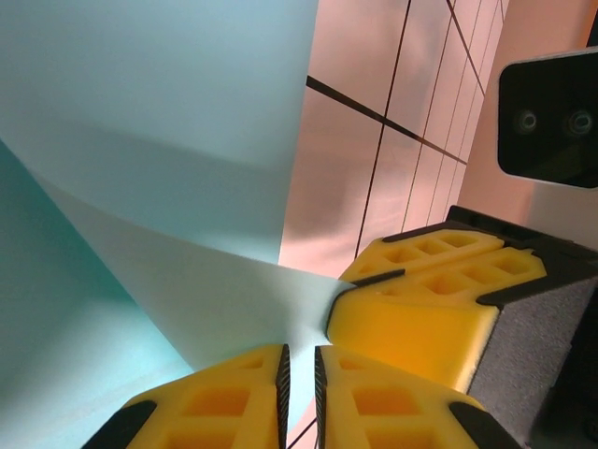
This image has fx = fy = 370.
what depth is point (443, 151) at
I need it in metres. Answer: 0.389 m.
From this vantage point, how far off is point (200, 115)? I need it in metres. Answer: 0.102 m.
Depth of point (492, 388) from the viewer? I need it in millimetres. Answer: 95 mm.
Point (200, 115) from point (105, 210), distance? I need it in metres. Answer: 0.037 m.
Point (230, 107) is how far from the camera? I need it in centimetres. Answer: 11.1 cm.
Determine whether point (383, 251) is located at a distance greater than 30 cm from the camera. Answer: No.
